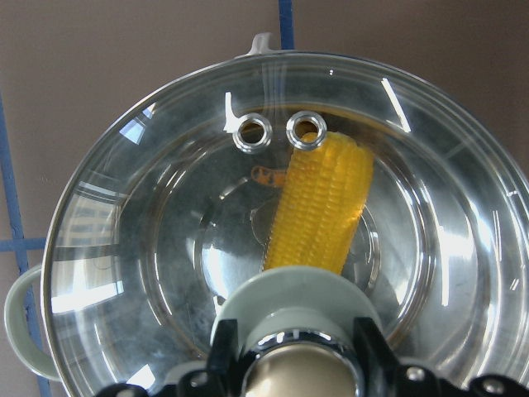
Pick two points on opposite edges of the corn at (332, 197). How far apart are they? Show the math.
Real size ≈ 5.0 cm
Edge pixels: (282, 189), (366, 203)
Size in pixels = sqrt((366 - 282)^2 + (203 - 189)^2) = 85 px
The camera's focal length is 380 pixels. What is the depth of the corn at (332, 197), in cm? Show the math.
Depth = focal length * real size / size in pixels = 380 * 5.0 / 85 = 22.4 cm
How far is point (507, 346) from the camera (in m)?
0.191
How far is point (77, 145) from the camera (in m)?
0.310
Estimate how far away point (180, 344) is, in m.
0.265
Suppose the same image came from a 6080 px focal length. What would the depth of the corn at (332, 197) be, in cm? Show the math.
Depth = focal length * real size / size in pixels = 6080 * 5.0 / 85 = 357.6 cm
